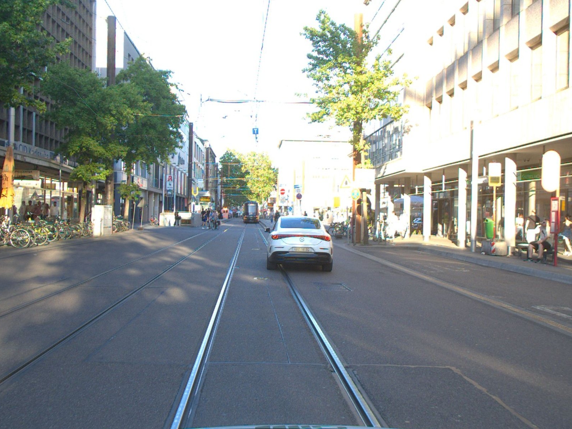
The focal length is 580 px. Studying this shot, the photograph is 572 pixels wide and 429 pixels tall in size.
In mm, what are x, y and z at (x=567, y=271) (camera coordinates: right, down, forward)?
(7332, 1423, 15259)

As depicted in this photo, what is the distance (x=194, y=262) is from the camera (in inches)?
702

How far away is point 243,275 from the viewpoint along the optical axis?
14.4 metres

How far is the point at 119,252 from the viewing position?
21.2 m

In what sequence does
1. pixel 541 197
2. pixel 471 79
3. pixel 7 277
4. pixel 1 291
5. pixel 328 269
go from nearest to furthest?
pixel 1 291 < pixel 7 277 < pixel 328 269 < pixel 471 79 < pixel 541 197

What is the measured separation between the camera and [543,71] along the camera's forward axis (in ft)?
64.8

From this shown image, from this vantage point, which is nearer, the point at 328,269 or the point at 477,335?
the point at 477,335

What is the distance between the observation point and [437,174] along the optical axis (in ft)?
119

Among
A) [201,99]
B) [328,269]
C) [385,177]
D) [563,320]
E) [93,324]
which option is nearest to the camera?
[93,324]

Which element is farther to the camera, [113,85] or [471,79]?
[113,85]

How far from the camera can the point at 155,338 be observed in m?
7.01

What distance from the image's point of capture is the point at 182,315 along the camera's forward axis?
8.62 metres

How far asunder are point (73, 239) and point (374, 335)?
22699 mm

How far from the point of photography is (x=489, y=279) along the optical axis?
1496cm

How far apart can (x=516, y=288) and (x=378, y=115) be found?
58.2 feet

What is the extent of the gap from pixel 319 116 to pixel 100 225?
13.3 metres

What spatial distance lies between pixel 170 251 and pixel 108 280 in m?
9.55

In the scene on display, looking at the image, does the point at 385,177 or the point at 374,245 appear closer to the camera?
the point at 374,245

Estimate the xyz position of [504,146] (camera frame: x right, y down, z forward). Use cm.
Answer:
(851, -253, 2275)

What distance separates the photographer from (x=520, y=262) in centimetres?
1810

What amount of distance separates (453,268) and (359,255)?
5.75 metres

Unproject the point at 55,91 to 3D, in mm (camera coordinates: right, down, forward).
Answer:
(-11773, -6012, 29214)

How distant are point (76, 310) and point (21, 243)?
1369cm
